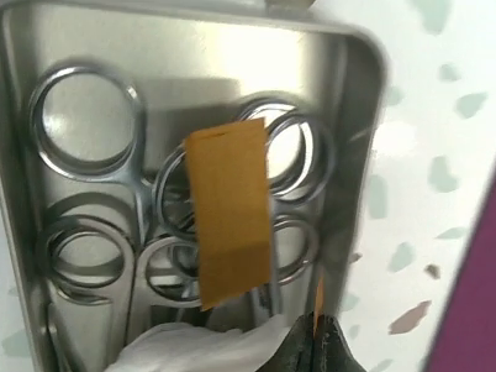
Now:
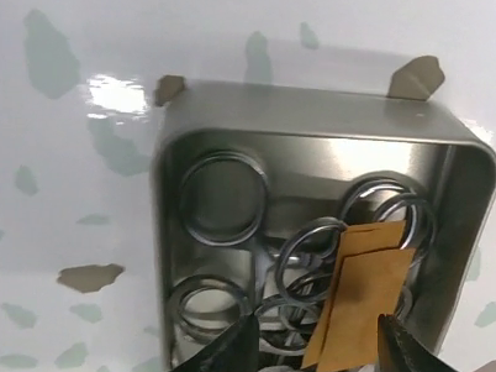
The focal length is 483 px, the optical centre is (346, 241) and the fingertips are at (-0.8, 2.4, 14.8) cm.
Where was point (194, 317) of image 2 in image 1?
[68, 270]
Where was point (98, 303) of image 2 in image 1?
out of view
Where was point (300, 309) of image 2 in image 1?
[194, 252]
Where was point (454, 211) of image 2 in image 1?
[349, 129]
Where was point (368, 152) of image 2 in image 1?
[251, 60]
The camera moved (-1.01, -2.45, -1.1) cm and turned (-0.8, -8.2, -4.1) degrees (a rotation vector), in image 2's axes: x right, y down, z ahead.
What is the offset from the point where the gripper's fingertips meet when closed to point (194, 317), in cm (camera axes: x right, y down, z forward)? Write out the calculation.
In image 1: (68, 270)
Lens distortion: small
Corrected for the turn = (68, 270) rotated by (0.8, 8.2, 4.1) degrees = (153, 245)
Parallax in y = 245 - 317 = -72 px
Pixels from centre = 245 - 241 = 4 px
Depth = (focal length * move down - pixels from centre * move ahead) / parallax = (483 * (-2.45) - 4 * (-1.1)) / (-72) = (-1183.35 - (-4.4)) / (-72) = -1178.95 / (-72) = 16.4 cm
Right of the camera = (x - centre x) * depth / focal length = (194 - 346) * 16.4 / 483 = -5.2 cm
Down from the camera = (y - centre y) * depth / focal length = (317 - 241) * 16.4 / 483 = 2.6 cm
From the fingertips = (right, down, depth) - fingertips = (-5.2, 2.6, 16.4) - (-0.8, 2.4, 14.8) = (-4.4, 0.2, 1.6) cm
Would the fingertips close on that exact spot? maybe
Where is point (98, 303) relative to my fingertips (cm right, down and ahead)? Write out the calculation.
In image 1: out of view, so can't triangulate
Depth by eye ≈ 15.7 cm
Right of the camera = (x - centre x) * depth / focal length = (98 - 346) * 15.7 / 483 = -8.1 cm
Down from the camera = (y - centre y) * depth / focal length = (303 - 241) * 15.7 / 483 = 2.0 cm
From the fingertips = (right, down, depth) - fingertips = (-8.1, 2.0, 15.7) - (-0.8, 2.4, 14.8) = (-7.3, -0.4, 0.9) cm
Would the fingertips close on that exact spot? no
